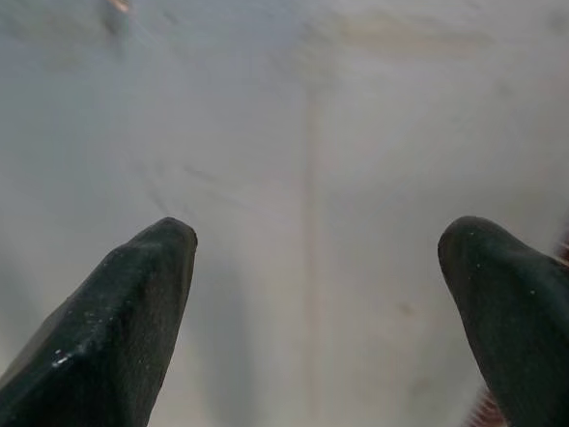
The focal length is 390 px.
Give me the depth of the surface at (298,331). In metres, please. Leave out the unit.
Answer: 0.539
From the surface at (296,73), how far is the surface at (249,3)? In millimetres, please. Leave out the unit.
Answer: 66
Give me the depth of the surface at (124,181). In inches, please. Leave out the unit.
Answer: 16.0
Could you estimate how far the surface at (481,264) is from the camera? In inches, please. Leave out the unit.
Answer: 3.2
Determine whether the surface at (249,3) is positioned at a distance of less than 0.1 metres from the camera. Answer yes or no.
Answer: no
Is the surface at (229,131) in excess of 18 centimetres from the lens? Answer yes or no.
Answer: yes
